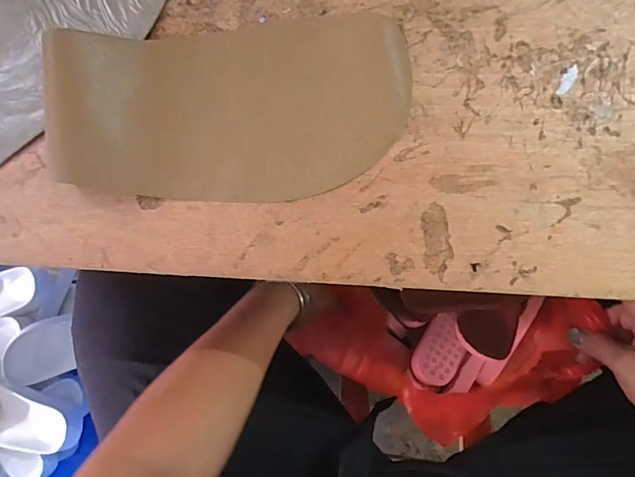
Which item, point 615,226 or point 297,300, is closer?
point 615,226

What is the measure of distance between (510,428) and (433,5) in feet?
1.520

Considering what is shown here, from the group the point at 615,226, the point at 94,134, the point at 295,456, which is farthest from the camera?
the point at 295,456

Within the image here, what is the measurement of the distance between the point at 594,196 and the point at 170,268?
0.247 m

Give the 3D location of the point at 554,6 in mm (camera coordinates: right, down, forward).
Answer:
(137, -133, 252)

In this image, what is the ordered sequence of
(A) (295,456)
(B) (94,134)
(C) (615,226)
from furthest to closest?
(A) (295,456), (B) (94,134), (C) (615,226)

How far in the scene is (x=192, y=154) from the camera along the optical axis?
0.882 feet

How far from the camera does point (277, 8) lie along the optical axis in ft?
0.905

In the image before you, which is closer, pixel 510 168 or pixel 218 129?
pixel 510 168

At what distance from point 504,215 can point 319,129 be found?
11.8cm

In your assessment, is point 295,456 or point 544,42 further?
point 295,456

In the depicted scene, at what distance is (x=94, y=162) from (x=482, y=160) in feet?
0.747

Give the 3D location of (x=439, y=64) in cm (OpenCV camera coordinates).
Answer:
(7.2, -10.2, 25.8)

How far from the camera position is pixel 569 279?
23.5 cm

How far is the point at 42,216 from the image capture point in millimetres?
282

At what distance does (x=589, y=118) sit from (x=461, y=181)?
0.256ft

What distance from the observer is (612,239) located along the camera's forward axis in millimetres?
233

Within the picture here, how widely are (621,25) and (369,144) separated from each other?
155mm

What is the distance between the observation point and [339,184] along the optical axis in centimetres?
25.8

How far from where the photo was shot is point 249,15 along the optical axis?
278mm

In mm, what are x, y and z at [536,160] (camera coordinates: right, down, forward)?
(124, -44, 244)

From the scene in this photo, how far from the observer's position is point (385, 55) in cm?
26.3

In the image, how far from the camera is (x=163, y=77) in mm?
275
